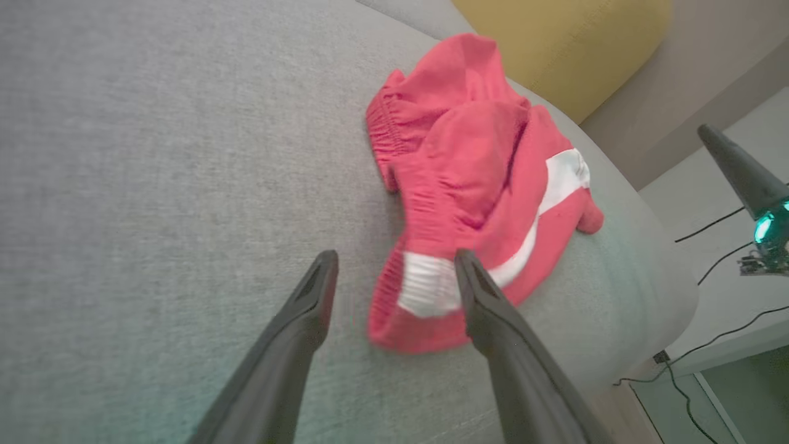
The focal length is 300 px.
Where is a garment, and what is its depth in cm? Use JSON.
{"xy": [474, 166], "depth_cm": 15.6}
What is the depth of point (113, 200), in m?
0.101
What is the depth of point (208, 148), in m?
0.129
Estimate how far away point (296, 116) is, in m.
0.165
